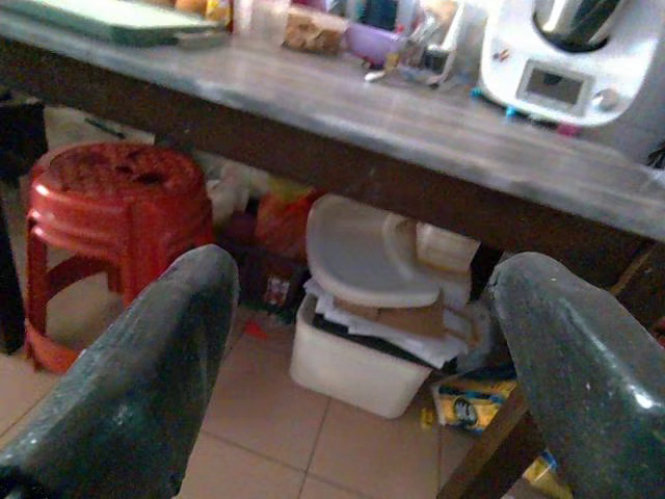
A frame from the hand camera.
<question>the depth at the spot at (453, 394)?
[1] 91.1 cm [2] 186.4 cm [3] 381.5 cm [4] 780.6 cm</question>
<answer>1</answer>
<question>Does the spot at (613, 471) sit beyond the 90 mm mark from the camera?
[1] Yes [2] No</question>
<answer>2</answer>
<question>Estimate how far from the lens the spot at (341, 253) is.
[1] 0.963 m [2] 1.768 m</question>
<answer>1</answer>
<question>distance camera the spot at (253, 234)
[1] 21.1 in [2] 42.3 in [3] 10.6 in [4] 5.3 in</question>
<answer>2</answer>
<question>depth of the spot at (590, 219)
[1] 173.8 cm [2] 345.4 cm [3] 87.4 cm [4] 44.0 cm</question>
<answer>4</answer>
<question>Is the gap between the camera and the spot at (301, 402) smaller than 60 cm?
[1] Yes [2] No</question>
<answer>2</answer>
